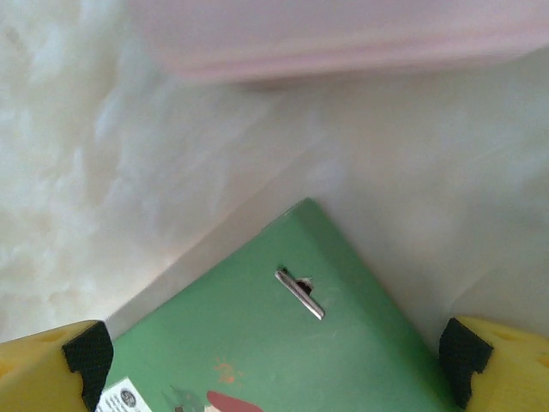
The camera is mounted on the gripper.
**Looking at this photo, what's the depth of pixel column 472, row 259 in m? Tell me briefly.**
That's 0.083 m.

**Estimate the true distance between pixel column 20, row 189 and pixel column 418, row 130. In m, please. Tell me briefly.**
Just about 0.144 m.

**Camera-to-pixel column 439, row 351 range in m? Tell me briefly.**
I'd estimate 0.094 m.

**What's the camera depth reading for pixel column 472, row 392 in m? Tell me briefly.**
Somewhere near 0.081 m.

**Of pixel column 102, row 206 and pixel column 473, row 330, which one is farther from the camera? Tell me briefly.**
Pixel column 102, row 206.

